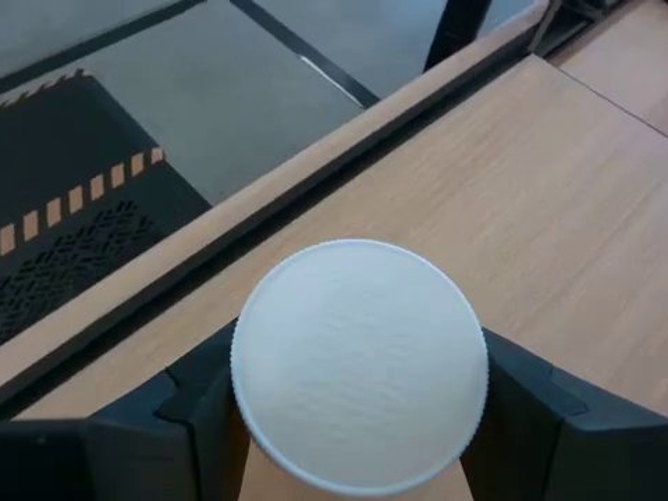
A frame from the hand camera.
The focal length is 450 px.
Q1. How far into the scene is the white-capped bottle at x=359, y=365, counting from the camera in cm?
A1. It's about 7.7 centimeters away.

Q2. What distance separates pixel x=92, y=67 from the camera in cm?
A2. Approximately 148.8 centimeters.

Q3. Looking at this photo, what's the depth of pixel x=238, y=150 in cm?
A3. Approximately 136.9 centimeters.

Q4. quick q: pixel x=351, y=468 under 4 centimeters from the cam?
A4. no

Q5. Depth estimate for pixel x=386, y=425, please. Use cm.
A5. Its depth is about 7.4 centimeters.

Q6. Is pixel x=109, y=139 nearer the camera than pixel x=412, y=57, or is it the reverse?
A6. It's pixel x=109, y=139.

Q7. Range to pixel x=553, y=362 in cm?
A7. It's 15.8 centimeters away.

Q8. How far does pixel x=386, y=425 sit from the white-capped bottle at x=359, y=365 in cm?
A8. Approximately 1.0 centimeters.

